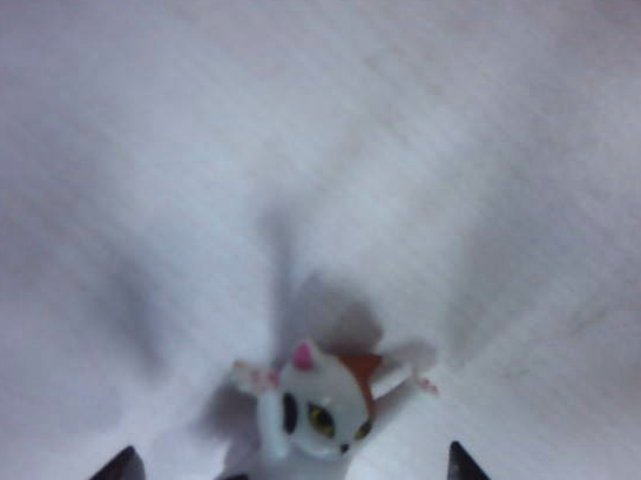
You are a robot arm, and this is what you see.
**Relative to the gripper's current aim, how far over and up or down is the small white cat figurine at (319,406)? Measure in mm.**
The move is 4 mm right and 7 mm up.

**How far does the camera sit from the small white cat figurine at (319,406)? Measure in mm.**
It's roughly 96 mm from the lens.

